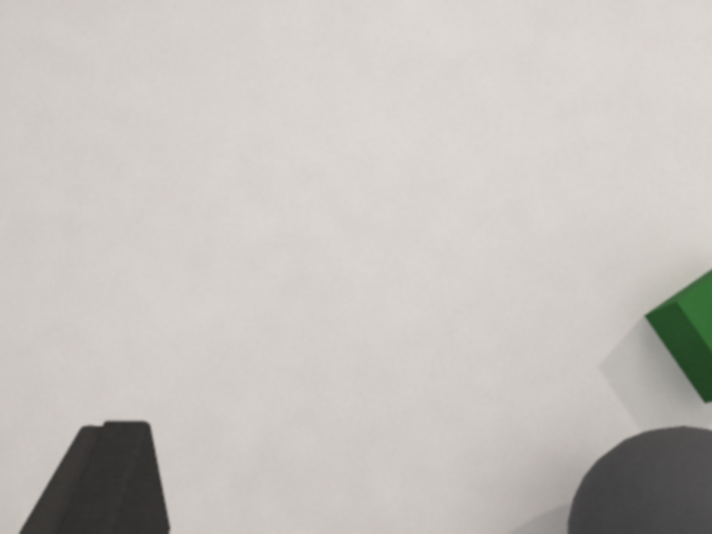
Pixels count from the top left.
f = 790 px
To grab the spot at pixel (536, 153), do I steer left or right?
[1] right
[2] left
[1] right

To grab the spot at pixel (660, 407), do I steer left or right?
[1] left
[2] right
[2] right

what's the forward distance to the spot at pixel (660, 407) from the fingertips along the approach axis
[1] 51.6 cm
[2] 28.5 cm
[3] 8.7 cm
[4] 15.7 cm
[3] 8.7 cm

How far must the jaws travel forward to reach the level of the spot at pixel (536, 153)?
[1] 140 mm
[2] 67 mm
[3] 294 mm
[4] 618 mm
[1] 140 mm

